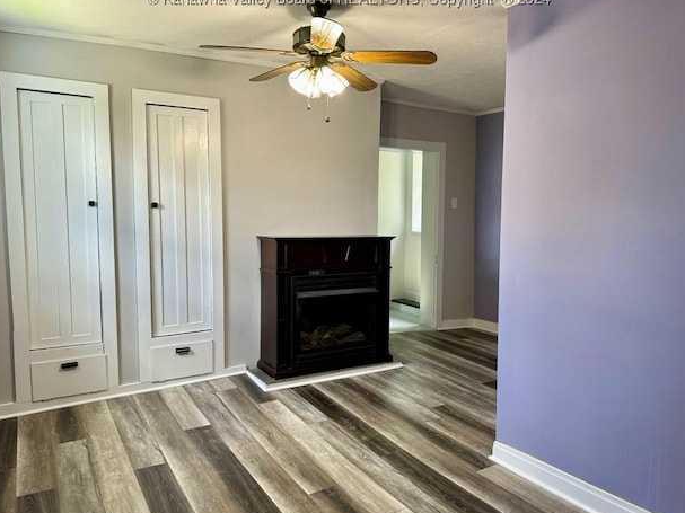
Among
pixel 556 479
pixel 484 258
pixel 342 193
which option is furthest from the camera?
pixel 484 258

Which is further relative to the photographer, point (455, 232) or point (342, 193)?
point (455, 232)

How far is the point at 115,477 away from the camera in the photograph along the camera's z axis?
2274mm

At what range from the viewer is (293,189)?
387 centimetres

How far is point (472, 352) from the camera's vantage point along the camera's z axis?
14.6 feet

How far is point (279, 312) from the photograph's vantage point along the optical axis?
3.53m

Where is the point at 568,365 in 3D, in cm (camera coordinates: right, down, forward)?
(103, 50, 212)

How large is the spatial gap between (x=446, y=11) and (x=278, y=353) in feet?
8.34

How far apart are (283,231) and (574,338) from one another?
7.88 feet

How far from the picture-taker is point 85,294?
125 inches

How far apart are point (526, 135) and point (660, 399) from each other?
1.29 m

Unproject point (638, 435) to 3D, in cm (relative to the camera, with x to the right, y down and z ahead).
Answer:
(119, 72, 186)

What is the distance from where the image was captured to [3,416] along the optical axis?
117 inches

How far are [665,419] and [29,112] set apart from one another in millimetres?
3756

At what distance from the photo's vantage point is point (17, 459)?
244 cm

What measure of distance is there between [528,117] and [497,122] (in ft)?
10.5

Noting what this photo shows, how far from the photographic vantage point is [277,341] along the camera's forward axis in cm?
354

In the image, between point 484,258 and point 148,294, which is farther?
point 484,258

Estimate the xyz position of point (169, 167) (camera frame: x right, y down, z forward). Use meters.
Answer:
(-1.24, -0.64, 3.39)

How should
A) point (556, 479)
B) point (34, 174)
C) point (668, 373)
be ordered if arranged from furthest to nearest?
point (34, 174)
point (556, 479)
point (668, 373)

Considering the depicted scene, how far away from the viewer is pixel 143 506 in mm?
2038

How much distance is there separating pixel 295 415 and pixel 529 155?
2.07 m

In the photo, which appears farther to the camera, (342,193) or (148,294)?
(342,193)
